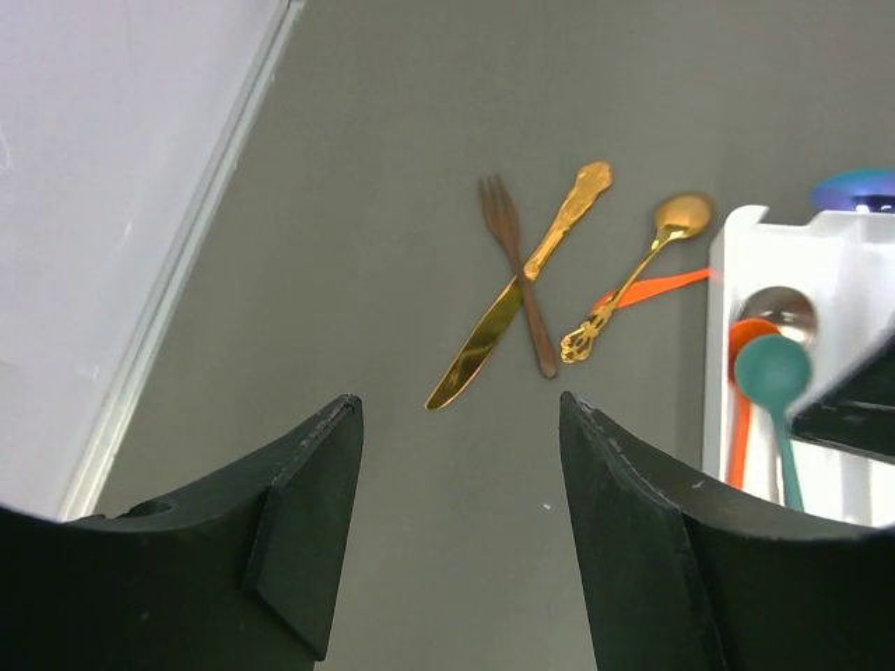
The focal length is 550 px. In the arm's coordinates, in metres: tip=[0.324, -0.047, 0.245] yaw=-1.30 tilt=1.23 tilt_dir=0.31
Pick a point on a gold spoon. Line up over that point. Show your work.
Gold spoon: pixel (685, 215)
Spot straight below the gripper: (499, 486)
Offset right in the image ≈ 0.138 m
Offset up in the image ≈ 0.184 m
Image right, in the arm's axes = (cos(yaw), sin(yaw)) = (cos(-1.30), sin(-1.30)) = (0.267, -0.964)
Image up, in the arm's axes = (-sin(yaw), cos(yaw)) = (0.964, 0.267)
Move = offset right × image right + offset up × image up = 0.138 × (0.267, -0.964) + 0.184 × (0.964, 0.267) = (0.214, -0.084) m
Target = tip + move = (0.324, -0.047) + (0.214, -0.084) = (0.538, -0.131) m
Length of the move = √(0.214² + (-0.084)²) = 0.230 m
Lined up to begin with (within 0.02 m)? 0.230 ≥ 0.02, so no
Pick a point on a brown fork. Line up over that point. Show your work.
Brown fork: pixel (498, 208)
Spot straight below the gripper: (499, 486)
Offset right in the image ≈ 0.005 m
Offset up in the image ≈ 0.205 m
Image right, in the arm's axes = (cos(yaw), sin(yaw)) = (cos(-1.30), sin(-1.30)) = (0.267, -0.964)
Image up, in the arm's axes = (-sin(yaw), cos(yaw)) = (0.964, 0.267)
Move = offset right × image right + offset up × image up = 0.005 × (0.267, -0.964) + 0.205 × (0.964, 0.267) = (0.199, 0.050) m
Target = tip + move = (0.324, -0.047) + (0.199, 0.050) = (0.523, 0.003) m
Length of the move = √(0.199² + 0.050²) = 0.205 m
Lined up to begin with (within 0.02 m)? 0.205 ≥ 0.02, so no
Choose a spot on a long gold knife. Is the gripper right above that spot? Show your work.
Long gold knife: pixel (595, 178)
Spot straight below the gripper: (499, 486)
Offset right in the image ≈ 0.079 m
Offset up in the image ≈ 0.224 m
Image right, in the arm's axes = (cos(yaw), sin(yaw)) = (cos(-1.30), sin(-1.30)) = (0.267, -0.964)
Image up, in the arm's axes = (-sin(yaw), cos(yaw)) = (0.964, 0.267)
Move = offset right × image right + offset up × image up = 0.079 × (0.267, -0.964) + 0.224 × (0.964, 0.267) = (0.237, -0.016) m
Target = tip + move = (0.324, -0.047) + (0.237, -0.016) = (0.561, -0.063) m
Length of the move = √(0.237² + (-0.016)²) = 0.238 m
Lined up (within 0.02 m)? 0.238 ≥ 0.02, so no
